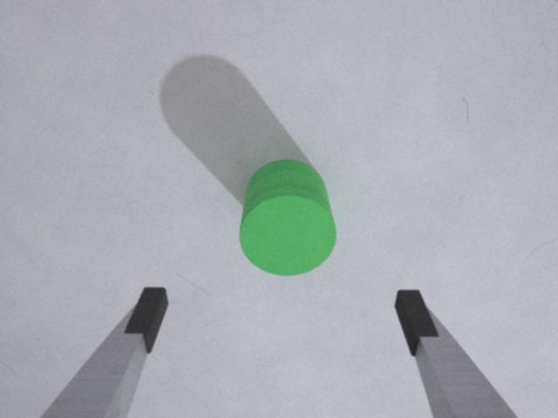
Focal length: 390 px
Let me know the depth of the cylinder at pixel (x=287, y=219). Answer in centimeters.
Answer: 18.4 centimeters.
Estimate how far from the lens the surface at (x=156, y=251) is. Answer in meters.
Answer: 0.245 meters.
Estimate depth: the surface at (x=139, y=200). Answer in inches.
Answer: 8.9 inches.
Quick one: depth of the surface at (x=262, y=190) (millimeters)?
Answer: 189 millimeters.
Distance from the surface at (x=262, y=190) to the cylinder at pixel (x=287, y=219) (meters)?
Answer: 0.019 meters.
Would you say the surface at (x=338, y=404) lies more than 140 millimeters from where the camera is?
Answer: Yep.
